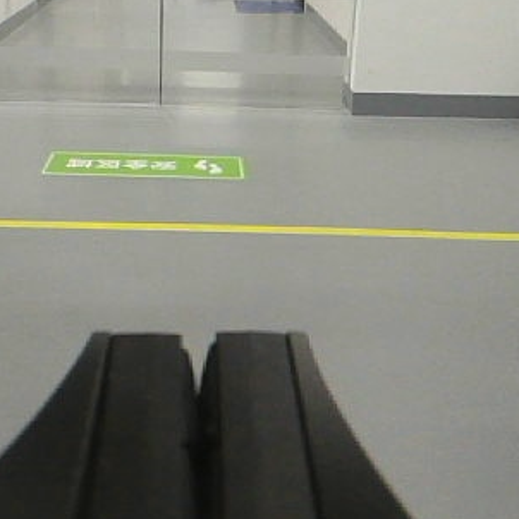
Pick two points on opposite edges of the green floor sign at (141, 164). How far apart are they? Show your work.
Actual size ≈ 74.6 cm
Endpoints: (47, 162), (243, 168)
Apparent size = sqrt((243 - 47)^2 + (168 - 162)^2) = 196 px
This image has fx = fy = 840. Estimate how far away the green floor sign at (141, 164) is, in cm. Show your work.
Depth = focal length * actual size / apparent size = 840 * 74.6 / 196 = 319.7 cm
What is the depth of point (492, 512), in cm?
145.9
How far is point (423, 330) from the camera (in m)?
2.058
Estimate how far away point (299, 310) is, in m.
2.142
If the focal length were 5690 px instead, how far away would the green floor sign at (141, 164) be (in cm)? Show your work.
Depth = focal length * actual size / apparent size = 5690 * 74.6 / 196 = 2165.7 cm
